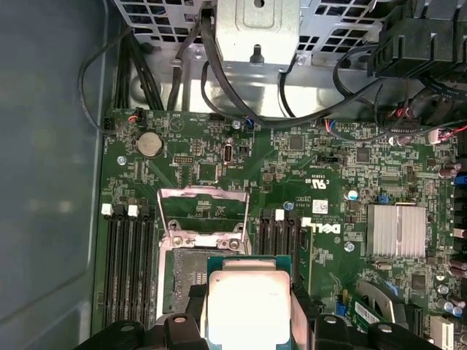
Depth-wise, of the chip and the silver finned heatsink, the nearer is the chip.
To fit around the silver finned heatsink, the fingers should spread 4.6 centimetres.
